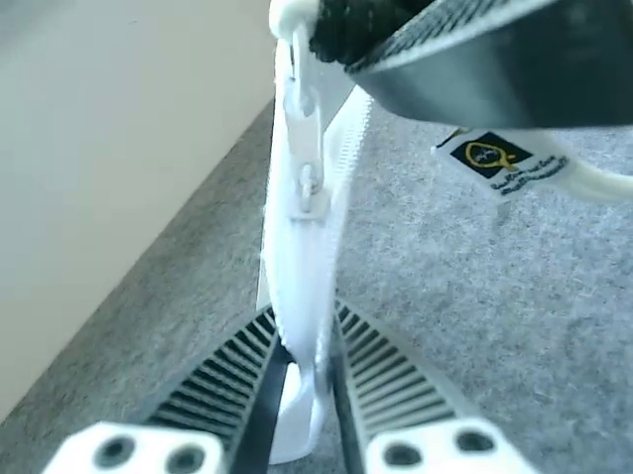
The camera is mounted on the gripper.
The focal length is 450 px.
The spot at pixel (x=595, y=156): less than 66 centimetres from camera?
Yes.

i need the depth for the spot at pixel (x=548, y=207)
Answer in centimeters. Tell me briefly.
Close to 27.1 centimetres.

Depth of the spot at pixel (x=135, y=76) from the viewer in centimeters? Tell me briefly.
Roughly 43.9 centimetres from the viewpoint.

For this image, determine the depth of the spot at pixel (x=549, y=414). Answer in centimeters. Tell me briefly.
Maybe 20.3 centimetres.

